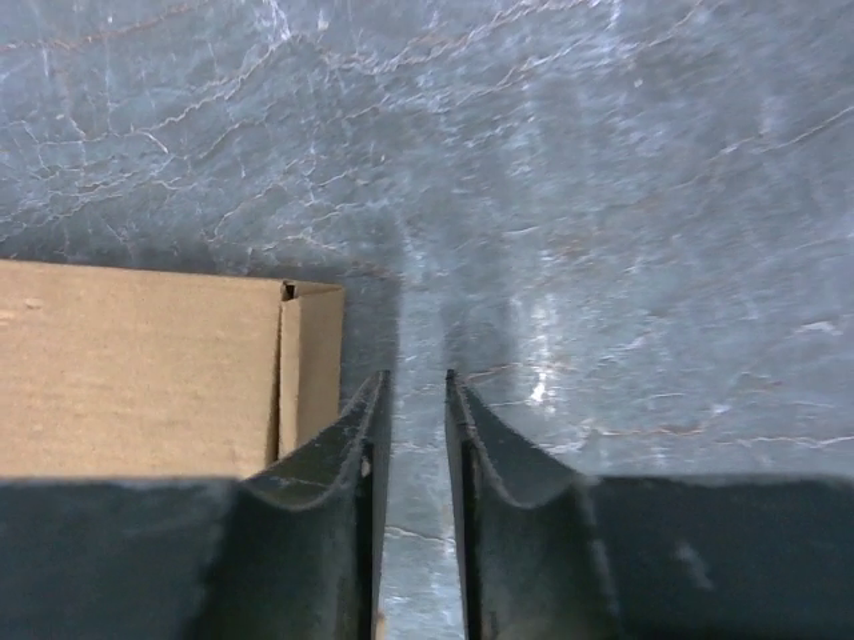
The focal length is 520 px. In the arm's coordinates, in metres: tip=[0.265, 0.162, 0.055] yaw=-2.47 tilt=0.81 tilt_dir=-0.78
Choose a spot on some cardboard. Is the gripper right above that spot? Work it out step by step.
Cardboard: at (138, 372)
Going straight down, the gripper lands at: (432, 361)
Gap right in the picture ≈ -0.080 m
Gap up in the picture ≈ 0.004 m
Picture right, in the arm's axes = (cos(yaw), sin(yaw)) = (cos(-2.47), sin(-2.47)) = (-0.783, -0.622)
Picture up, in the arm's axes = (-sin(yaw), cos(yaw)) = (0.622, -0.783)
Move = gap right × picture right + gap up × picture up = -0.080 × (-0.783, -0.622) + 0.004 × (0.622, -0.783) = (0.065, 0.047) m
New position = tip + move = (0.265, 0.162) + (0.065, 0.047) = (0.330, 0.209) m
Length of the move = √(0.065² + 0.047²) = 0.080 m
Lined up (within 0.02 m)? 0.080 ≥ 0.02, so no
